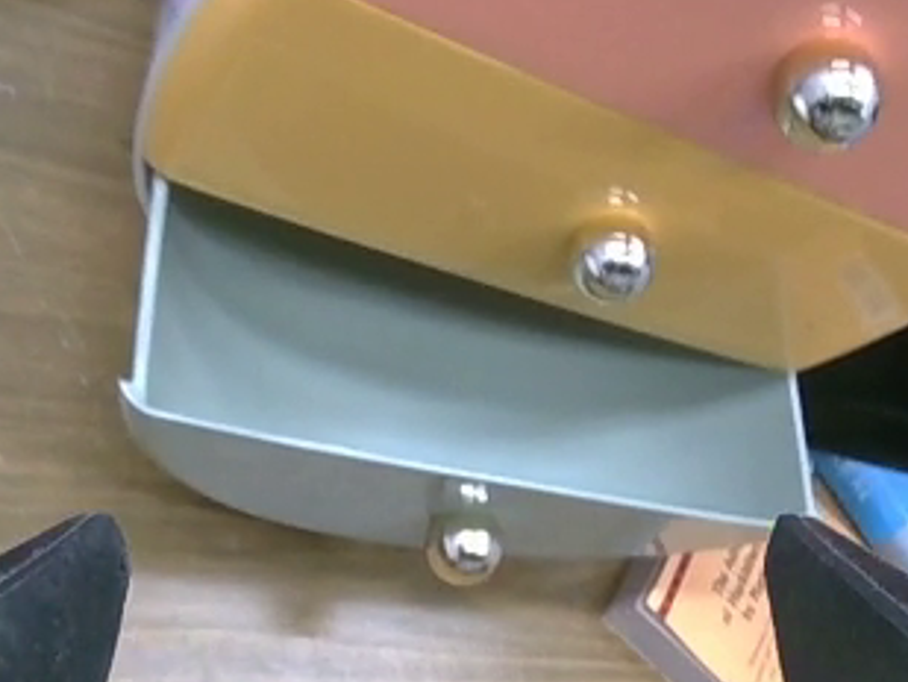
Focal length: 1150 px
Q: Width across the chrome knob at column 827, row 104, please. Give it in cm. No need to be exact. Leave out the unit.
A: 2
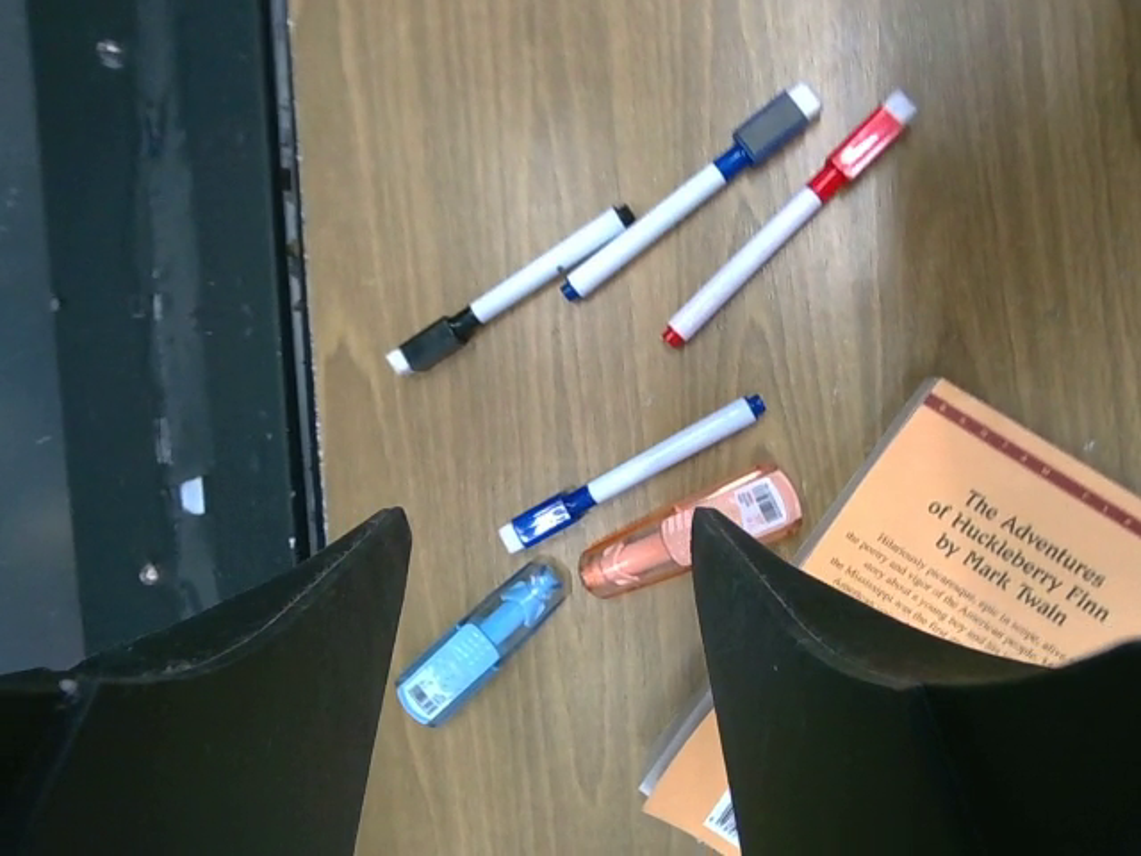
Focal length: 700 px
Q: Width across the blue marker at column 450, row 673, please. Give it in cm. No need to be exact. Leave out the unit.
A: 2
